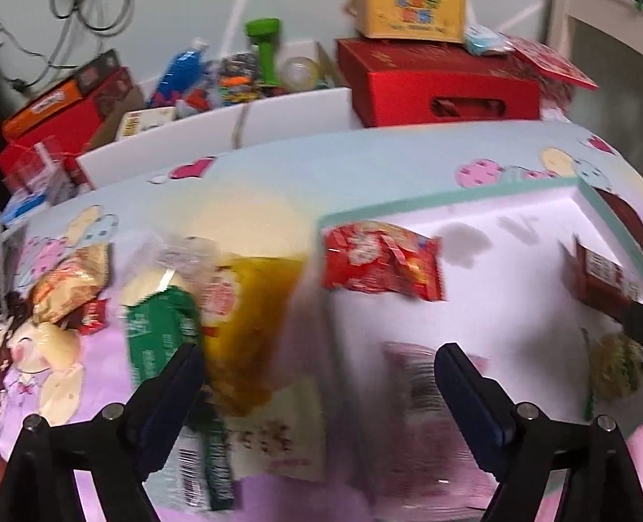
camera-to-green packet at x=160, y=334 distance: 5.7 in
distance from camera to the yellow packet at x=250, y=319: 7.0 in
distance from camera to the spot at x=450, y=179: 11.6 in
the spot at x=157, y=254 camera depth: 7.8 in
